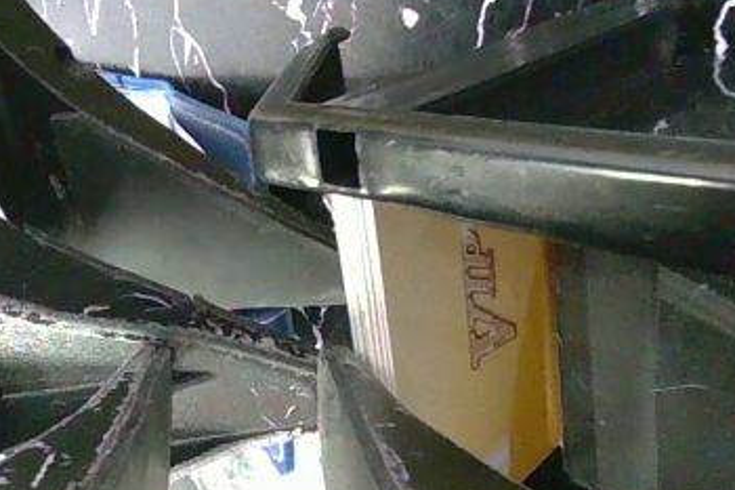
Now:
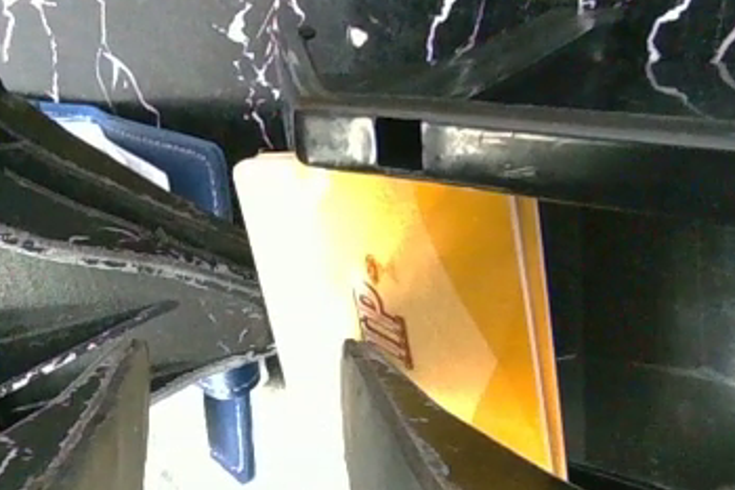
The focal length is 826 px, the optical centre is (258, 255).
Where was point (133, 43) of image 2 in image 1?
[202, 18]
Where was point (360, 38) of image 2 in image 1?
[411, 19]
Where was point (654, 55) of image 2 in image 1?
[721, 46]
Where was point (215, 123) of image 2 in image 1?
hidden
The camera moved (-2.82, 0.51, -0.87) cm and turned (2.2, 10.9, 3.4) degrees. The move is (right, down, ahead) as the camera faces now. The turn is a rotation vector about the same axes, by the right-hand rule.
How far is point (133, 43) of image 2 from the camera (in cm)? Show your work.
In image 1: (202, 18)
Lens distortion: small
With the camera's turn undone = (202, 18) rotated by (-2.2, -10.9, -3.4) degrees = (28, 53)
Shift in x = 28 - 133 = -105 px
Pixels from centre = 28 - 258 = -230 px
Depth = (focal length * move right - pixels from centre * move ahead) / shift = (826 * (-2.82) - (-230) * (-0.87)) / (-105) = (-2329.32 - 200.1) / (-105) = -2529.42 / (-105) = 24.1 cm
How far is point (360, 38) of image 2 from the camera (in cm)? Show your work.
In image 1: (411, 19)
Lens distortion: small
With the camera's turn undone = (411, 19) rotated by (-2.2, -10.9, -3.4) degrees = (239, 52)
Shift in x = 239 - 360 = -121 px
Pixels from centre = 239 - 258 = -19 px
Depth = (focal length * move right - pixels from centre * move ahead) / shift = (826 * (-2.82) - (-19) * (-0.87)) / (-121) = (-2329.32 - 16.53) / (-121) = -2345.85 / (-121) = 19.4 cm
